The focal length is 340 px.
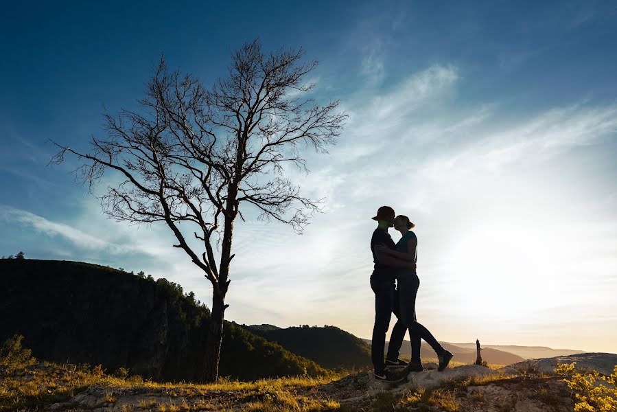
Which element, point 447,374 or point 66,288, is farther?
point 66,288

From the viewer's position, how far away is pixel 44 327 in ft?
160

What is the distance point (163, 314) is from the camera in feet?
198

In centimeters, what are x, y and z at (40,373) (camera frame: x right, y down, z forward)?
(-594, 372, 762)

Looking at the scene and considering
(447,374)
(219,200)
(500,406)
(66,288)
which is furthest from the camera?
(66,288)

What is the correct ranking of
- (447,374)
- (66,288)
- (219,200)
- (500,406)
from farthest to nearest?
(66,288) > (219,200) > (447,374) > (500,406)

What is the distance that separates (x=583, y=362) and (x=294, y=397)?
15.9ft

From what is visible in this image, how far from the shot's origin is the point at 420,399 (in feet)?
14.9

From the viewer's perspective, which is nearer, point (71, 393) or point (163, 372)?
point (71, 393)

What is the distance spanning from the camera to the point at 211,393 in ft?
20.6

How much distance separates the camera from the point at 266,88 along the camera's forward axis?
11844 millimetres

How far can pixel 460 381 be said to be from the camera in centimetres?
523

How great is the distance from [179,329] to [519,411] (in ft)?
213

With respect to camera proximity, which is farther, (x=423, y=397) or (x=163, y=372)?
(x=163, y=372)

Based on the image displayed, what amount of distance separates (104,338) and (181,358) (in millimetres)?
12480

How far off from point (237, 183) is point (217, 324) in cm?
436

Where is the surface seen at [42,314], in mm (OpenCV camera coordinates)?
(-39173, 16044, 50719)

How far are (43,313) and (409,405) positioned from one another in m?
63.1

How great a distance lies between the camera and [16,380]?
23.5 ft

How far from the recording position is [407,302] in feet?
18.6

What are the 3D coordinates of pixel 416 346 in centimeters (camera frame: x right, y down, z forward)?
(181, 235, 576)

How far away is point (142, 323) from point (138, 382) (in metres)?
58.7

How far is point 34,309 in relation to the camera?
5072 cm
